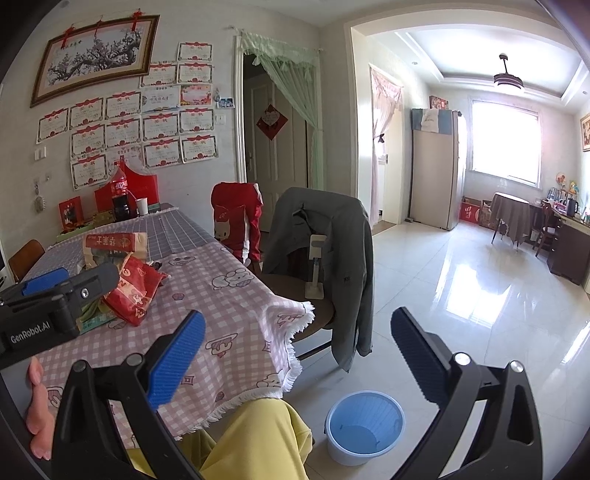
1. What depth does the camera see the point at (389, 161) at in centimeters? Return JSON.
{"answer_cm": 283}
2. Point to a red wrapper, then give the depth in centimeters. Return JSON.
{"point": [135, 292], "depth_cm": 30}
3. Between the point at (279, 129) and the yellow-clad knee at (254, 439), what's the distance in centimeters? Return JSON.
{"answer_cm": 261}
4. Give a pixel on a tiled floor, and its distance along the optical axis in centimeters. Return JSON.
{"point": [479, 295], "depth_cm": 138}
